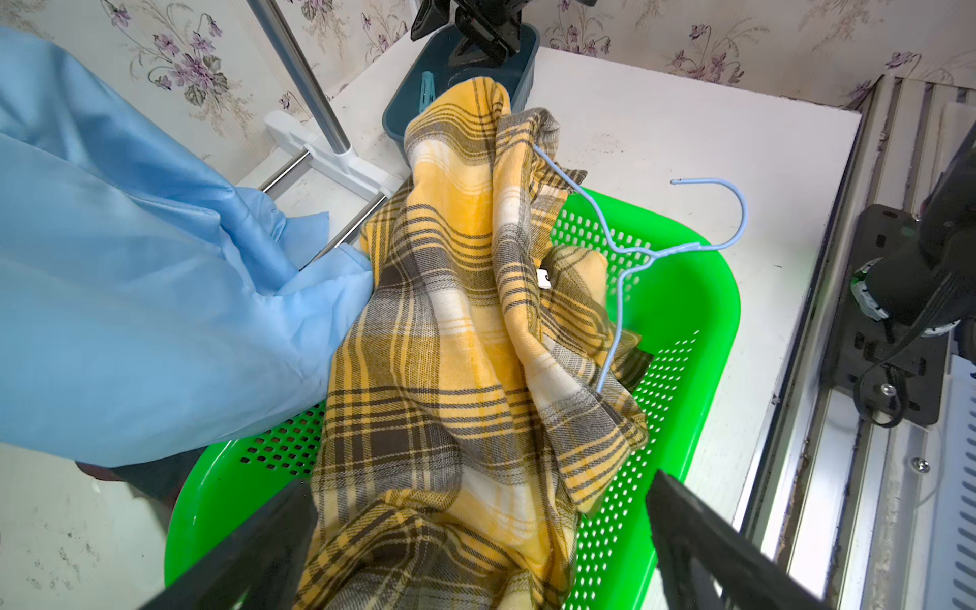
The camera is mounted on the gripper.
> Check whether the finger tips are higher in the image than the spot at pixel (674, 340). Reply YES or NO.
NO
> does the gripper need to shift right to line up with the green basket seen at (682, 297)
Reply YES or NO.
YES
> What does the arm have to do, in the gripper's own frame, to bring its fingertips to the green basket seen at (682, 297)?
15.3 cm to the right, 2.8 cm down and 17.2 cm forward
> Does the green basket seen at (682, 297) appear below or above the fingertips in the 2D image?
above
